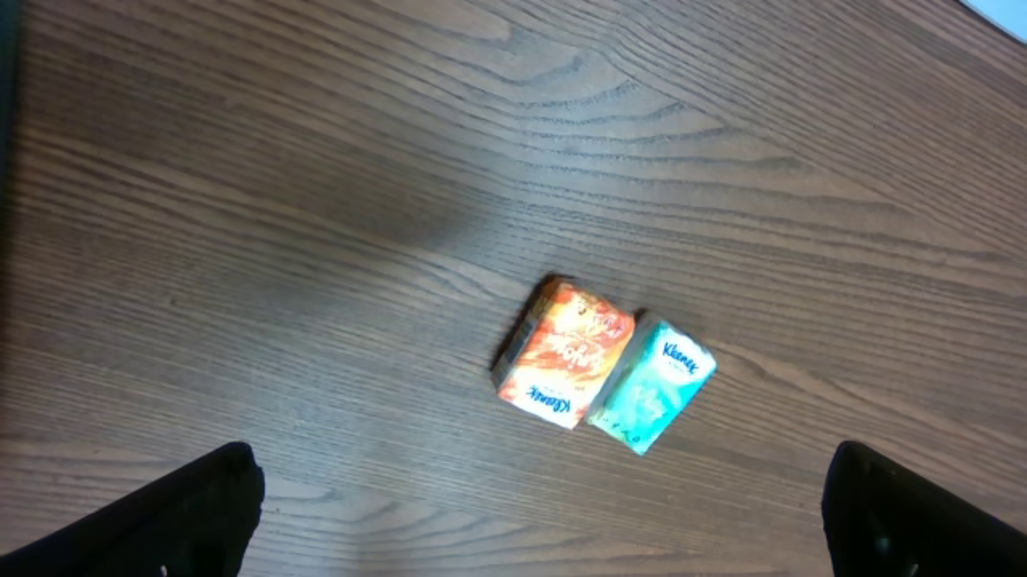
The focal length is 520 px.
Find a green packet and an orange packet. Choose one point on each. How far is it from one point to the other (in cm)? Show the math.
Green packet: pixel (665, 369), depth ~ 29.8 cm
Orange packet: pixel (572, 335), depth ~ 28.4 cm
Offset in the image plane ~ 5.9 cm
Depth offset = 29.8 - 28.4 = 1.4 cm
Total distance = sqrt(offset in the image plane**2 + depth offset**2) = sqrt(5.9**2 + 1.4**2) = 6.1 cm
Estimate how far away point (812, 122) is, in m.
0.299
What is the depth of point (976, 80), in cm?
30.9
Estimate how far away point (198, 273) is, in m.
0.265
